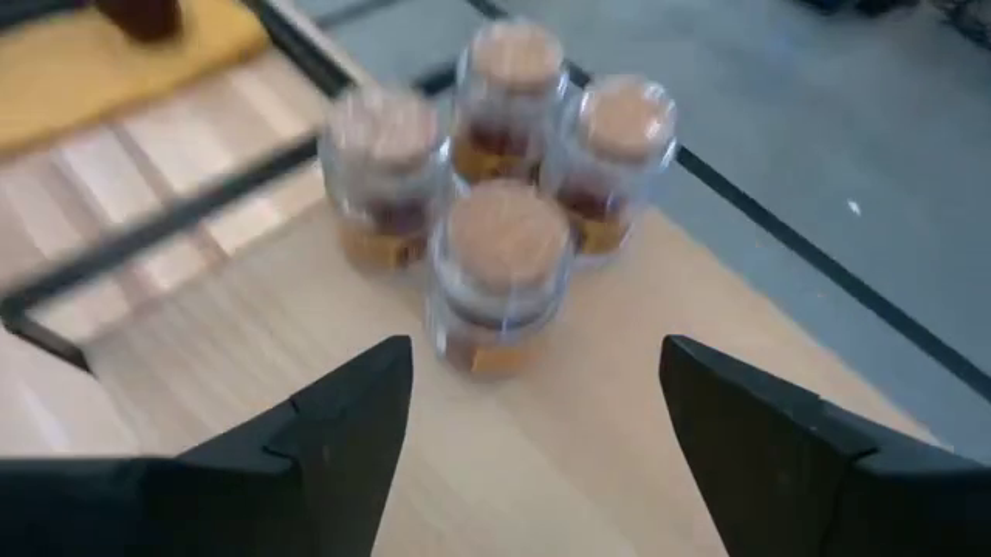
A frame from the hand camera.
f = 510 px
Under 7 cm from my fingertips to the jar seen at <500, 240>? Answer in JSON.
Answer: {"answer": true}
